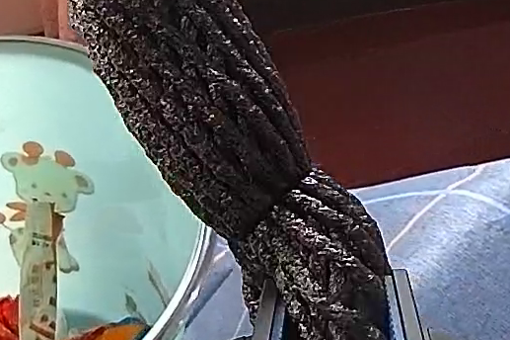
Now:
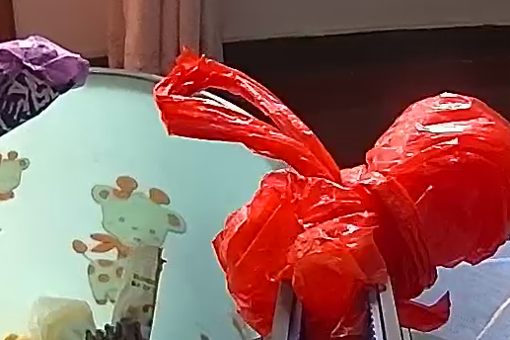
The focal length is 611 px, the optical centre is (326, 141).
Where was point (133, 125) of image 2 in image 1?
[34, 90]
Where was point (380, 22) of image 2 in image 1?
out of view
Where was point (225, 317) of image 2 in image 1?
[143, 275]
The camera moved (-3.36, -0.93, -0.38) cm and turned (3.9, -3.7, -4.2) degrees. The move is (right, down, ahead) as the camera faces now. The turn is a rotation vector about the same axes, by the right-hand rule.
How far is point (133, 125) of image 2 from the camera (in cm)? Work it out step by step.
Same point in image 1: (34, 90)
Lens distortion: too large to triangulate
Depth by eye ≈ 30.9 cm
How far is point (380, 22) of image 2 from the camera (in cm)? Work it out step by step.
Same point in image 1: out of view, so can't triangulate
Depth by eye ≈ 138.6 cm
